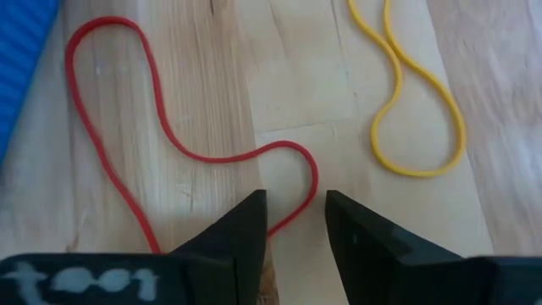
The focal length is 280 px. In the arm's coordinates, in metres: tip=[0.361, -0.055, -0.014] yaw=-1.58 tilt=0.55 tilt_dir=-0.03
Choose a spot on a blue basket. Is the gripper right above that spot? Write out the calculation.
Blue basket: pixel (27, 15)
Spot straight below the gripper: (298, 203)
Error right in the picture: about -0.105 m
Error up in the picture: about 0.070 m
Picture right, in the arm's axes = (cos(yaw), sin(yaw)) = (cos(-1.58), sin(-1.58)) = (-0.009, -1.000)
Picture up, in the arm's axes = (-sin(yaw), cos(yaw)) = (1.000, -0.009)
Move = error right * picture right + error up * picture up = -0.105 * (-0.009, -1.000) + 0.070 * (1.000, -0.009) = (0.071, 0.104) m
New position = tip + move = (0.361, -0.055) + (0.071, 0.104) = (0.432, 0.049) m
Length of the move = sqrt(0.071^2 + 0.104^2) = 0.126 m
Lined up (within 0.02 m)? 0.126 >= 0.02, so no
